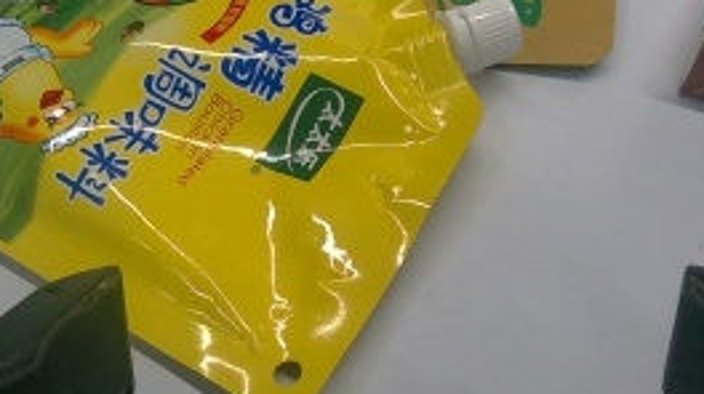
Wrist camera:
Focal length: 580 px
2 inches of clearance, enough for the white cap? Yes.
How far into the scene is the foil snack pouch @ (188,115), counting from the camera, in inches? Roughly is fine. Say it as you would aloud. Seven inches.
